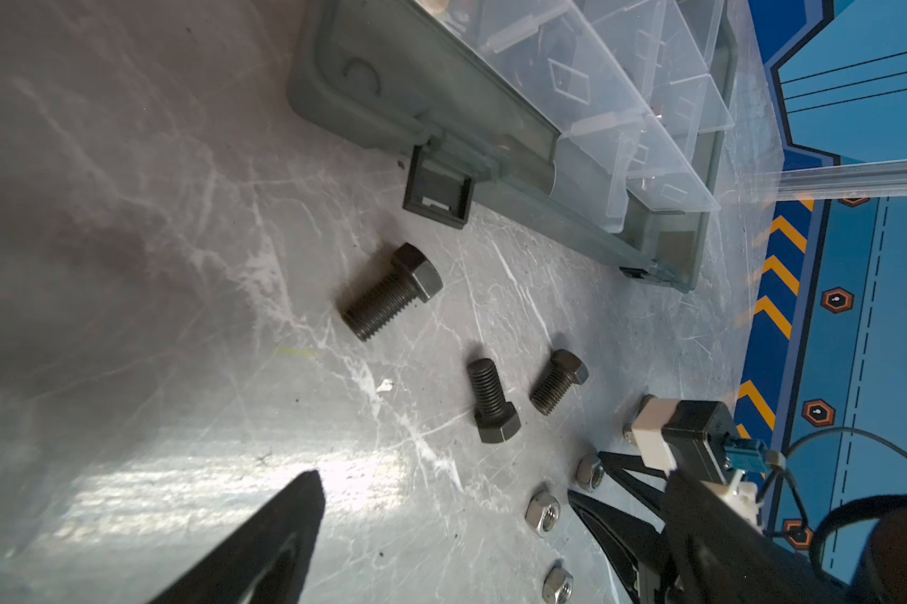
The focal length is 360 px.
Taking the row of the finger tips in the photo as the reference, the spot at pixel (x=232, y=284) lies above it.
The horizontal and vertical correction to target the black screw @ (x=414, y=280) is 0.032m left and 0.025m up.
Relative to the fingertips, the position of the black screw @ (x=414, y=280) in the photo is higher.
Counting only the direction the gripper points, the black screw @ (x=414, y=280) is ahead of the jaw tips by 0.071m.
